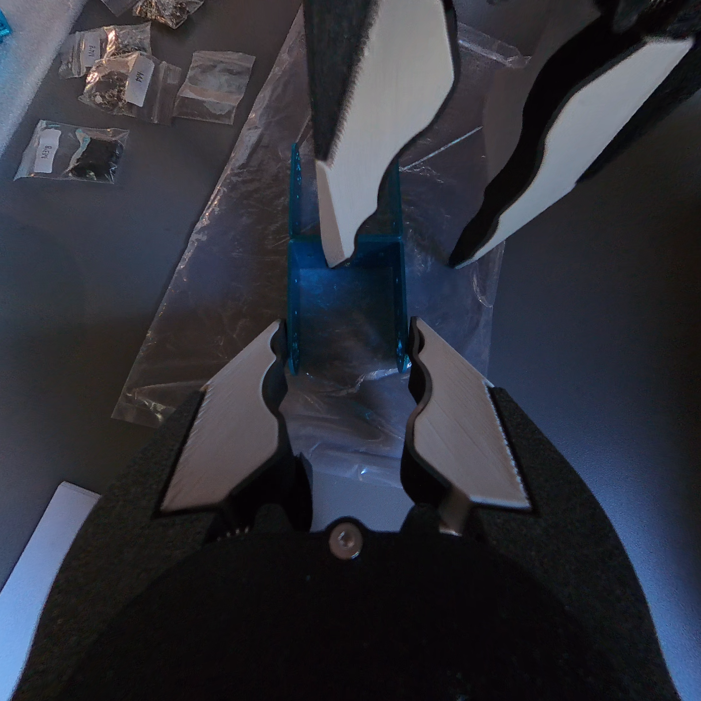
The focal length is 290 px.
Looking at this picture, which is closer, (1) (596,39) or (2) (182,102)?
(1) (596,39)

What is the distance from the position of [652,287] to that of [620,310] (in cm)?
2.6

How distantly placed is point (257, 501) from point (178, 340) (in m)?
0.119

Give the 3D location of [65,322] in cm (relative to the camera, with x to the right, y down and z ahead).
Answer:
(-15.2, -1.5, 15.6)

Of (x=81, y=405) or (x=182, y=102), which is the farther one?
(x=182, y=102)

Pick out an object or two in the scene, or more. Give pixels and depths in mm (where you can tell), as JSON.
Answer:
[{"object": "white strip", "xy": [30, 569], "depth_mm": 129}, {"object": "clear plastic bag", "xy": [228, 266]}, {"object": "blue metal H-shaped bracket", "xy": [310, 253], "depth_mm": 151}]

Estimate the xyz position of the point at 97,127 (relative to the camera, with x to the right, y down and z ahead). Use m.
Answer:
(-0.160, -0.141, 0.186)

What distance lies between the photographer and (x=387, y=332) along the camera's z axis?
0.520 ft

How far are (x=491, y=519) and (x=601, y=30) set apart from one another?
0.121m

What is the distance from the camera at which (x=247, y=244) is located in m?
0.170

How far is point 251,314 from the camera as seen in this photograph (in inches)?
6.29

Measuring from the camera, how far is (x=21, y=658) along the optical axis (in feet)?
0.397

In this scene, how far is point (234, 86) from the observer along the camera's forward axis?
0.196m

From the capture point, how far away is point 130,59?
18.9cm

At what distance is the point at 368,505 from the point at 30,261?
225 millimetres

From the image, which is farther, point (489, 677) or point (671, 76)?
point (671, 76)

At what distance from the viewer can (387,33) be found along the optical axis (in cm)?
6.2

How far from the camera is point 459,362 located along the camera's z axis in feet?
0.338
